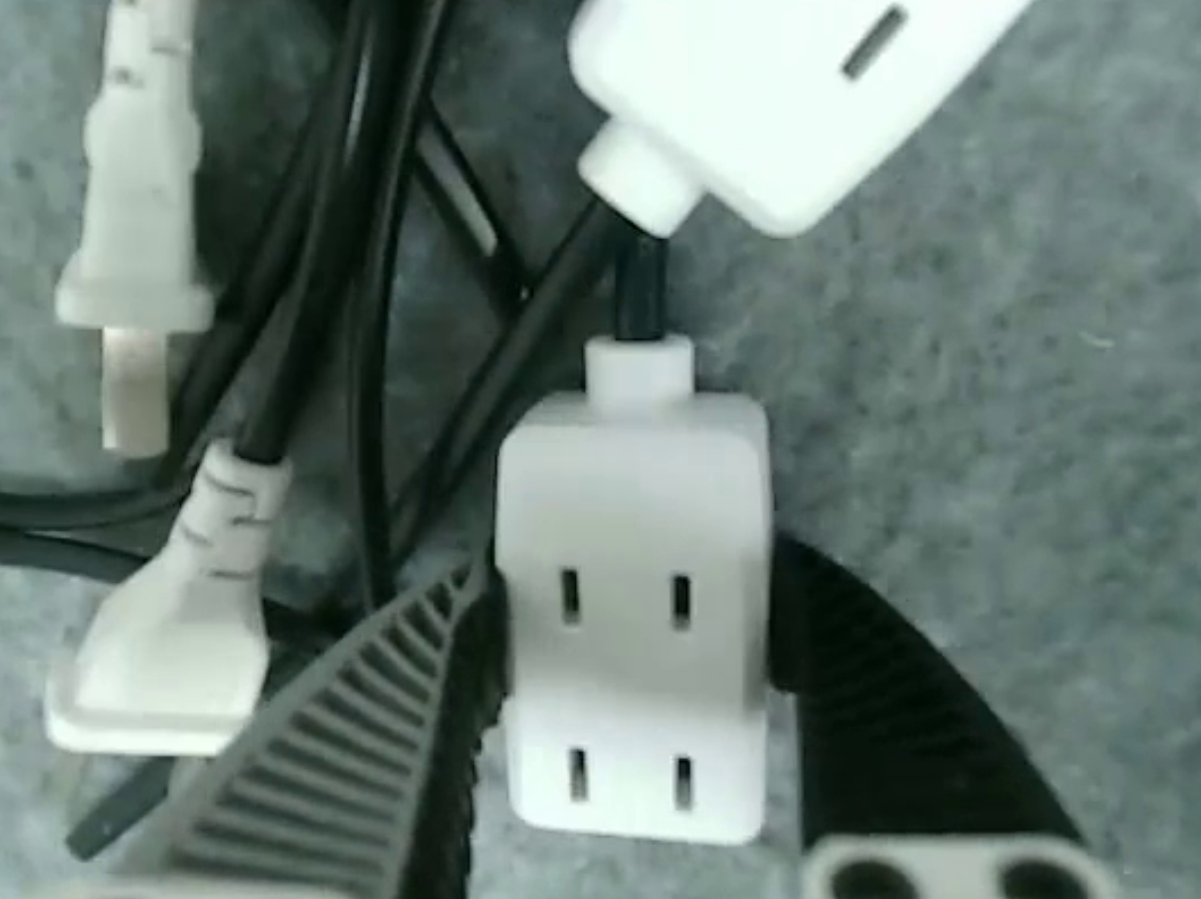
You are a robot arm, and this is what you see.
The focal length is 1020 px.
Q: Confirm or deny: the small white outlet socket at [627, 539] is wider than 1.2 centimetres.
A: yes
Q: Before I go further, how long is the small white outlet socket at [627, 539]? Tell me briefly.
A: My estimate is 5 centimetres.
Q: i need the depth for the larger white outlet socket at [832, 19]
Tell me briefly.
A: Depth: 8 centimetres.
